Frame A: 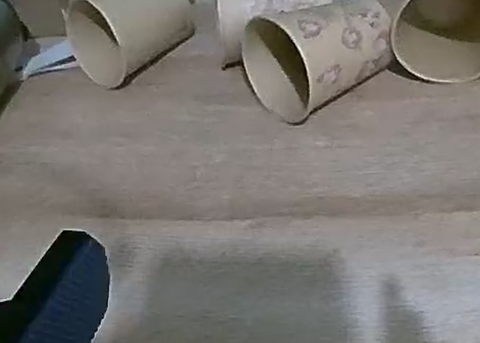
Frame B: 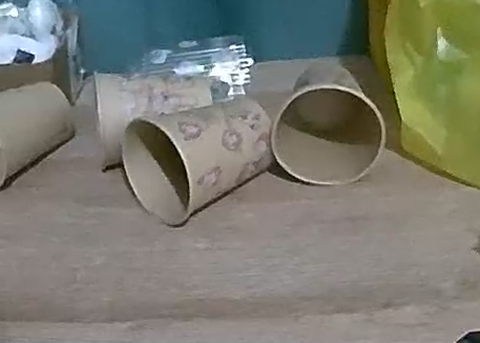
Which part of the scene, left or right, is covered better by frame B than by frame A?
Right
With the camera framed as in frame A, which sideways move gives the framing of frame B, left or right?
Right
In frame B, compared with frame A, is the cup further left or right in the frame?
Left
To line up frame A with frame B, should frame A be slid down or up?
Down
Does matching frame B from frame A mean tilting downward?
No
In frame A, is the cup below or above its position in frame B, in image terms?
Above
